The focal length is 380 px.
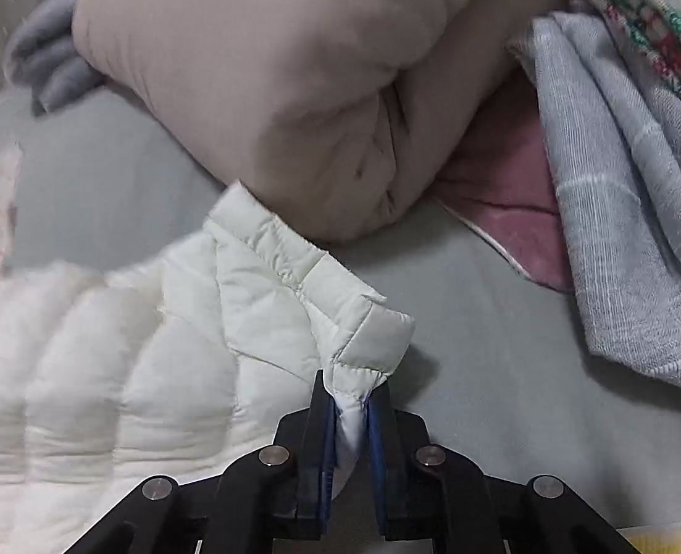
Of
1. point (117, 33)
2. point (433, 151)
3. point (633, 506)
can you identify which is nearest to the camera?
point (633, 506)

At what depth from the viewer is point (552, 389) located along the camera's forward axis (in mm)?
124

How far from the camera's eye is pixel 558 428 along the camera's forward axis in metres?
0.11

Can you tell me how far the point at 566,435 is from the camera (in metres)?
0.11

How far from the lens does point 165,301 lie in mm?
147

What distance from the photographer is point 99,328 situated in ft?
0.39

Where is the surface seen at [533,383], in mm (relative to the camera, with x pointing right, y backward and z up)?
(72, -126, -40)

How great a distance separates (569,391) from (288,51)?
160 millimetres

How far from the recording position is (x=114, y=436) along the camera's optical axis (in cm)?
10.9

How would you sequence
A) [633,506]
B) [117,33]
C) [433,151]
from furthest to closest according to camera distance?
[117,33], [433,151], [633,506]

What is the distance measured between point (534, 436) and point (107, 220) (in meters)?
0.23

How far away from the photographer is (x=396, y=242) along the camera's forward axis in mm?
181

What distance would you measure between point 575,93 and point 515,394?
0.12m

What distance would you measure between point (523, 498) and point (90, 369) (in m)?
0.14

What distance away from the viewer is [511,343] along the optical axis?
13.9cm

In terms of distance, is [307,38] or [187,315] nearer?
[307,38]

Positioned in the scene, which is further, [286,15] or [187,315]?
[187,315]

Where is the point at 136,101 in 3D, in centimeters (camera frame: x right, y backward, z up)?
(-20.1, -30.9, 17.2)

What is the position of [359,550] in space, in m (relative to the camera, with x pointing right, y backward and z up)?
(0.005, -0.095, -0.084)

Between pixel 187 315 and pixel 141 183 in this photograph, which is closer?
pixel 187 315

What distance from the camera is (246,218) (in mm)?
151

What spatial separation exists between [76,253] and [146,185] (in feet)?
0.20

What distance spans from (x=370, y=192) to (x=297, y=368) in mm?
83
